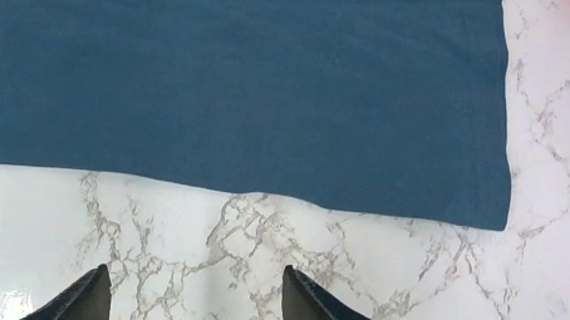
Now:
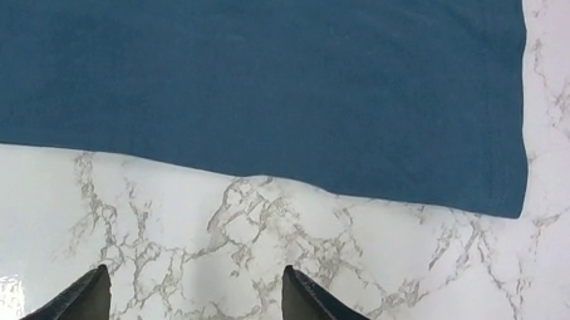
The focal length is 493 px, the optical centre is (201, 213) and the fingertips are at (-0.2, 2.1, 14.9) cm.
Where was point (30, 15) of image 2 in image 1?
[39, 44]
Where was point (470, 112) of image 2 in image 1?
[455, 130]
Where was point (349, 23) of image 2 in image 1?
[339, 47]
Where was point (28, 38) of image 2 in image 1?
[36, 65]
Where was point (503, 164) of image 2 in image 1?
[487, 179]
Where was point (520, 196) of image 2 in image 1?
[504, 209]
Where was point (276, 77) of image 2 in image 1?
[271, 99]
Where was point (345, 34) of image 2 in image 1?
[336, 57]
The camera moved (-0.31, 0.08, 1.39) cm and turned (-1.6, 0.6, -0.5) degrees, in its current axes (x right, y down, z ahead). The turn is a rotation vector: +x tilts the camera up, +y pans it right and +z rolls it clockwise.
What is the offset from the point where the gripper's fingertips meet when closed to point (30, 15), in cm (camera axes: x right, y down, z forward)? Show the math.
Match in image 1: (39, 44)
Lens distortion: small
Without the rotation = (39, 44) rotated by (1.6, -0.6, 0.5) degrees = (33, 26)
Shift in y = 26 - 15 = 11 px
Pixels from centre = 26 - 213 = -187 px
Depth = (focal length * move down - pixels from centre * move ahead) / shift = (493 * 0.08 - (-187) * 1.39) / 11 = (39.44 - (-259.93)) / 11 = 299.37 / 11 = 27.2 cm
Right of the camera = (x - centre x) * depth / focal length = (30 - 201) * 27.2 / 493 = -9.4 cm
Down from the camera = (y - centre y) * depth / focal length = (15 - 213) * 27.2 / 493 = -10.9 cm
Offset = (right, down, depth) - fingertips = (-9.4, -10.9, 27.2) - (-0.2, 2.1, 14.9) = (-9.2, -13.0, 12.3) cm
Between the fingers? no
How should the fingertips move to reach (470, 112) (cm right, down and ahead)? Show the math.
Match in image 1: (455, 130)
Lens distortion: small
Without the rotation = (455, 130) rotated by (1.6, -0.6, 0.5) degrees = (451, 118)
Shift in x = 451 - 470 = -19 px
Pixels from centre = 451 - 201 = 250 px
Depth = (focal length * move right - pixels from centre * move ahead) / shift = (493 * (-0.31) - 250 * 1.39) / (-19) = (-152.83 - 347.5) / (-19) = -500.33 / (-19) = 26.3 cm
Right of the camera ~ 14.5 cm
Down from the camera ~ -5.5 cm
Offset = (right, down, depth) - fingertips = (14.5, -5.5, 26.3) - (-0.2, 2.1, 14.9) = (14.7, -7.6, 11.4) cm
Between the fingers? no
